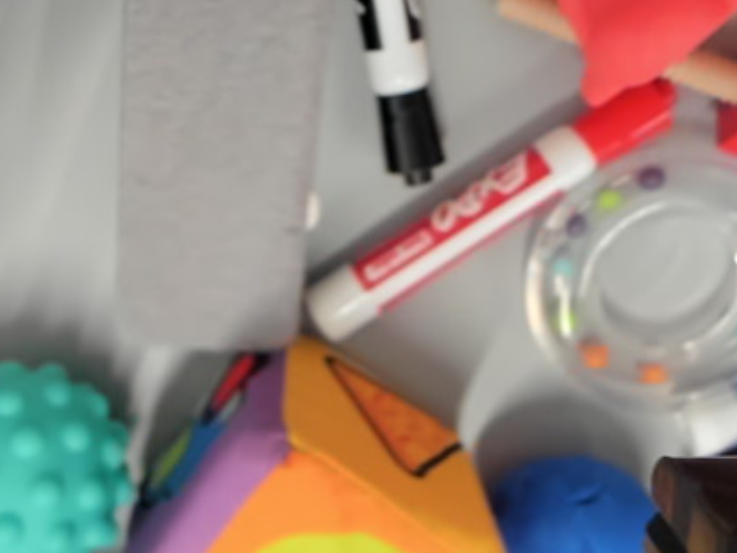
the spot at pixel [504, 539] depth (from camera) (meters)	0.270
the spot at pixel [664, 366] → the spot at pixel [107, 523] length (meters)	0.175
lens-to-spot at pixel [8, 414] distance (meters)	0.239
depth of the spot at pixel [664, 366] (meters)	0.292
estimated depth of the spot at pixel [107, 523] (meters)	0.253
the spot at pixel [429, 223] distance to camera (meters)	0.267
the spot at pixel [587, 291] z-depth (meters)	0.283
